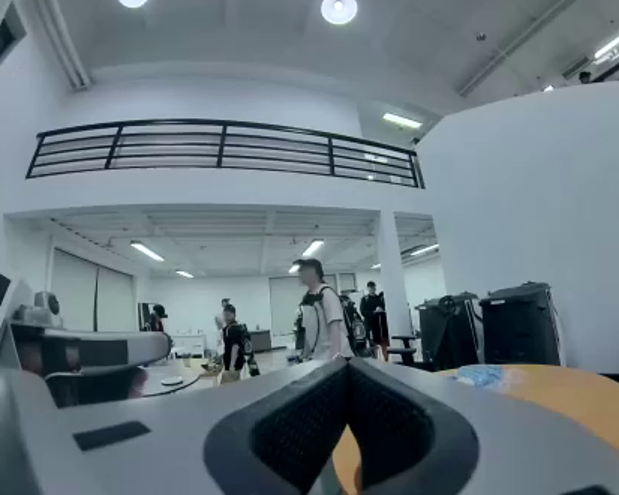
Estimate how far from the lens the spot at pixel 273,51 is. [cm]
About 323.6 centimetres
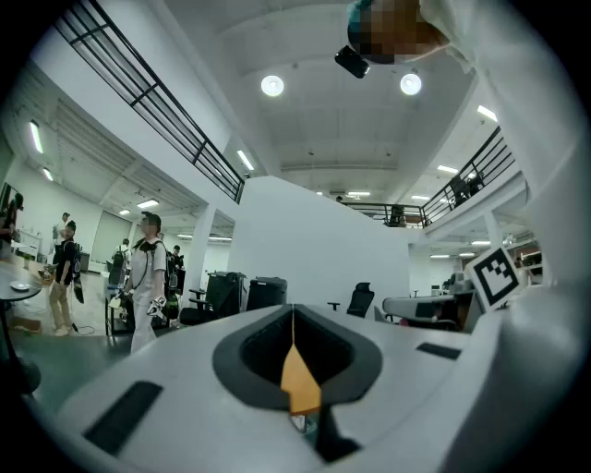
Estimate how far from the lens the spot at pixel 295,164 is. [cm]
About 615.0 centimetres
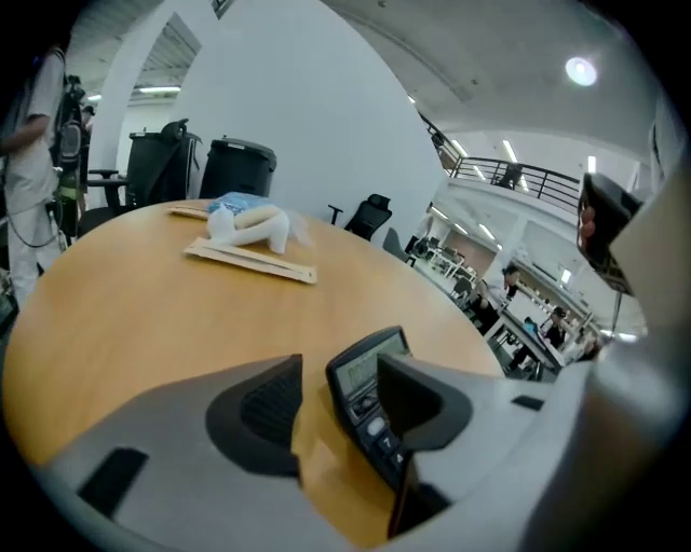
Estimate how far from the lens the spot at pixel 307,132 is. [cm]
About 146.1 centimetres
